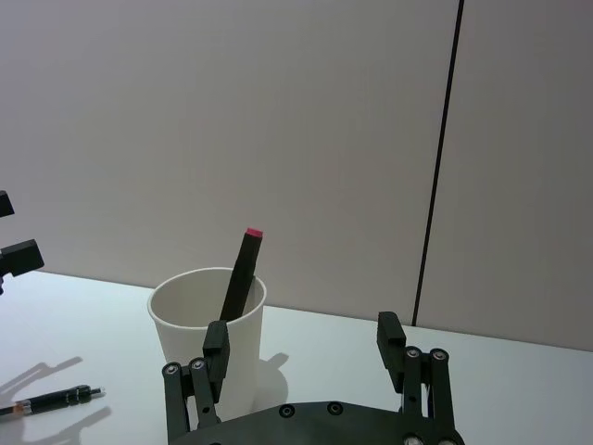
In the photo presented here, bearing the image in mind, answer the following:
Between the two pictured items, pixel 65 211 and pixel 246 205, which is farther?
pixel 65 211

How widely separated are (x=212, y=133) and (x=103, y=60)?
14.9cm

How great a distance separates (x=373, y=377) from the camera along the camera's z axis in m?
0.356

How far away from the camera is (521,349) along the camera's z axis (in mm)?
389

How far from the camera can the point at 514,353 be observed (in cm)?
38.5

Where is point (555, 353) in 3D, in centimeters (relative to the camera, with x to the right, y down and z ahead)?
(27.7, 13.9, 38.3)

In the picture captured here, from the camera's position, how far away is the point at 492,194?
0.361m

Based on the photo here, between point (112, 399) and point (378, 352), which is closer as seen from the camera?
point (112, 399)

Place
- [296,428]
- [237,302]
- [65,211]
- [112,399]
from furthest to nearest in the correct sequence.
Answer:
[65,211] > [112,399] > [237,302] > [296,428]

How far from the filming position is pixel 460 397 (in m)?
0.334

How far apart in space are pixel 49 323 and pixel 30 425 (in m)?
0.152

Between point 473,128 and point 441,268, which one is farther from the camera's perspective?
point 441,268

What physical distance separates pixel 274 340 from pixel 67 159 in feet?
1.141

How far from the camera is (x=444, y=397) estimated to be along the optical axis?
12.4cm

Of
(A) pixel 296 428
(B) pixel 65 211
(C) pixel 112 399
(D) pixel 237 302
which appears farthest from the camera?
(B) pixel 65 211

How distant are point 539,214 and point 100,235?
525 millimetres

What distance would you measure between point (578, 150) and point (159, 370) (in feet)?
1.468

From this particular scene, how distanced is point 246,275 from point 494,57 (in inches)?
11.32

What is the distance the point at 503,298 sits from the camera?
1.295 ft

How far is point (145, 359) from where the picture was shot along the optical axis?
1.236 feet

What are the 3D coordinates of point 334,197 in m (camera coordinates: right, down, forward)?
(0.044, -0.028, 0.401)

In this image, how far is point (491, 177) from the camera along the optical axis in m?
0.355

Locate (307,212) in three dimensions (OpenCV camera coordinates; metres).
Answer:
(0.015, -0.012, 0.414)
